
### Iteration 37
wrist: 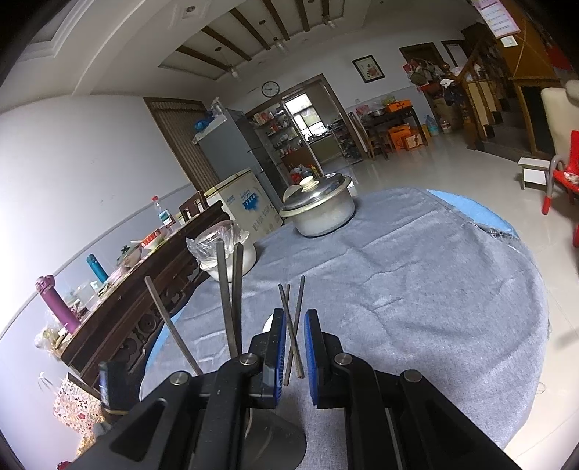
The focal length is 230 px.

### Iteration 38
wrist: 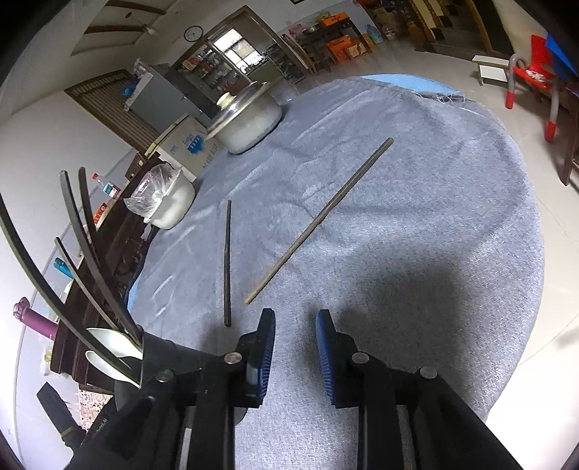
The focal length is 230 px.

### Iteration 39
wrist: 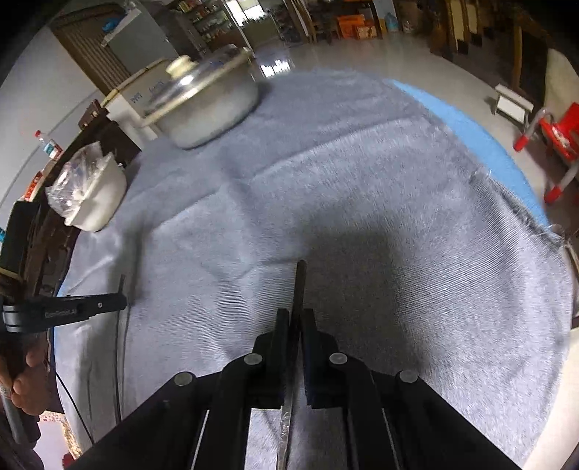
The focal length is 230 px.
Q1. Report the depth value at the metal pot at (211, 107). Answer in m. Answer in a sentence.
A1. The distance between the lens and the metal pot at (211, 107) is 0.28 m.

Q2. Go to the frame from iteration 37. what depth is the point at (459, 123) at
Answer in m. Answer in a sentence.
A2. The scene depth at the point at (459, 123) is 3.04 m.

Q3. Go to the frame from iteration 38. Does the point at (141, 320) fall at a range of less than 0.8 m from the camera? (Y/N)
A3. Y

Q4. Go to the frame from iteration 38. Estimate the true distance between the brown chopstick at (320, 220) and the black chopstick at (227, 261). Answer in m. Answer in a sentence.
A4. As the crow flies, the brown chopstick at (320, 220) to the black chopstick at (227, 261) is 0.14 m.

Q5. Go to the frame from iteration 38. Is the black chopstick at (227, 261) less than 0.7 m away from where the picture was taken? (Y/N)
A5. Y

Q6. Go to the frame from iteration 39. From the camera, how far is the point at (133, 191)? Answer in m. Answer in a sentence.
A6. Measured from the camera, the point at (133, 191) is 0.36 m away.

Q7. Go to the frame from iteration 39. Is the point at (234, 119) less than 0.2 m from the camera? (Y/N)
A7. N

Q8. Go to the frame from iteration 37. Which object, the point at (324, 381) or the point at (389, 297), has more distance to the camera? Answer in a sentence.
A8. Of the point at (324, 381) and the point at (389, 297), the one with the larger depth is the point at (389, 297).

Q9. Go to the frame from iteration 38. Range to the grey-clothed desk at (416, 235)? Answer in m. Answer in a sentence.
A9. Relative to the camera, the grey-clothed desk at (416, 235) sits at a depth of 0.15 m.

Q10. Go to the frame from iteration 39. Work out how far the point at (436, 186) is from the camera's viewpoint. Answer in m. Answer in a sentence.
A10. The depth of the point at (436, 186) is 0.15 m.

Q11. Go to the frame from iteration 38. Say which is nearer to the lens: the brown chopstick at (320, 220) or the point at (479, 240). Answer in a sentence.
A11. For the brown chopstick at (320, 220) versus the point at (479, 240), closer to the camera is the point at (479, 240).

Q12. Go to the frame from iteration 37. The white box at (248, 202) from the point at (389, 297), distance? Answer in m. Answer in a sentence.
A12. The estimated distance from the point at (389, 297) to the white box at (248, 202) is 2.13 m.

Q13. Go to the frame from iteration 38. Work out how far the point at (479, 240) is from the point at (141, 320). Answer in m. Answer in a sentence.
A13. The straight-line distance between the point at (479, 240) and the point at (141, 320) is 0.59 m.

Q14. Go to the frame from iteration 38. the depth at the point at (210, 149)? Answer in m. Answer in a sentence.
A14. From where the picture was taken, the point at (210, 149) is about 2.25 m away.

